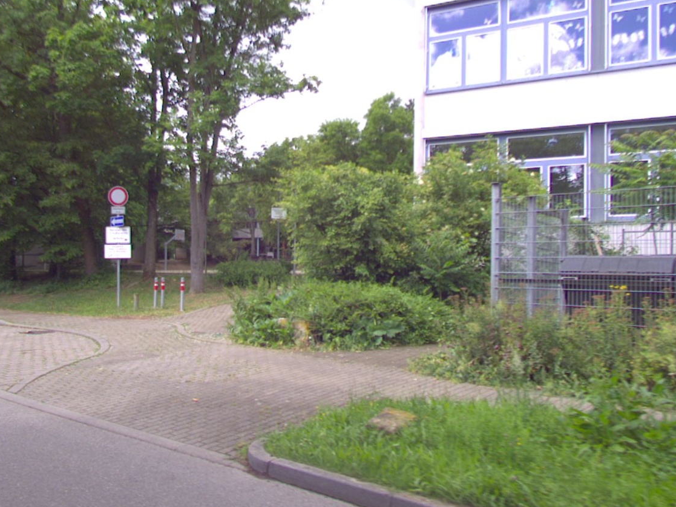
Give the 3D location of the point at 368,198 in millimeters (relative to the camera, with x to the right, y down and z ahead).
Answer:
(576, -1033, 11752)

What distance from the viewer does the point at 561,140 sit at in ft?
59.1

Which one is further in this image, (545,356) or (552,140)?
(552,140)

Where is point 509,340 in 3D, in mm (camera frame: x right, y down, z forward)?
(2032, 1010, 7452)

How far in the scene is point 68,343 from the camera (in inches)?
487

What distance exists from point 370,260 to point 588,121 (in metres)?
8.10

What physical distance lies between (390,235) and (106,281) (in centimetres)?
1552

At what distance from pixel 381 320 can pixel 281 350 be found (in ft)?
5.82

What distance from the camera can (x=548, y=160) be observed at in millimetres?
17080

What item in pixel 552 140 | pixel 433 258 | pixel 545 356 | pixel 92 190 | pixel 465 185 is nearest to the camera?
pixel 545 356

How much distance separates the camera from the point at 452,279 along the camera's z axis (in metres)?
12.7

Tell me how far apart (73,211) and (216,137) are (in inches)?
236

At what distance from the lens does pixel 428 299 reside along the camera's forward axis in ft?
37.7

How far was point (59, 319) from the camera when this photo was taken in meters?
17.4

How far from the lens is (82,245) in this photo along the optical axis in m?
23.3

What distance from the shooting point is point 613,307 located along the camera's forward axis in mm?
7692

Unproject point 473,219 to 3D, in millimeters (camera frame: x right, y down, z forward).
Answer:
(2927, -714, 13588)

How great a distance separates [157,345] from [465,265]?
6226 mm

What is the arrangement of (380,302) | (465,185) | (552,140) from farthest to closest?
(552,140) → (465,185) → (380,302)

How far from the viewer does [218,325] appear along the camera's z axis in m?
14.3

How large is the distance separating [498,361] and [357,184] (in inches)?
230

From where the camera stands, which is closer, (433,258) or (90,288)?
(433,258)

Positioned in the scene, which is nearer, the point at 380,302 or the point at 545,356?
the point at 545,356
